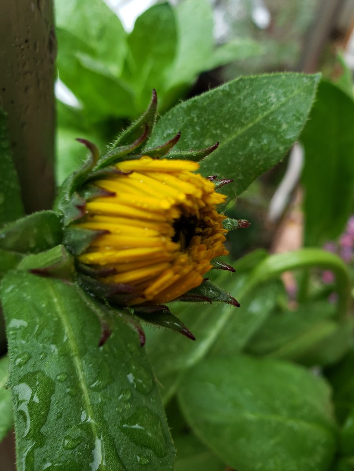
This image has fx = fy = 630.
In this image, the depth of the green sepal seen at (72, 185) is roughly 0.095 metres.
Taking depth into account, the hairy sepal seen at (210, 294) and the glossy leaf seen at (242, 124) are 0.033 metres apart.
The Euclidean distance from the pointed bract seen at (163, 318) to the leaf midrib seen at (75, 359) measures 0.014 metres.
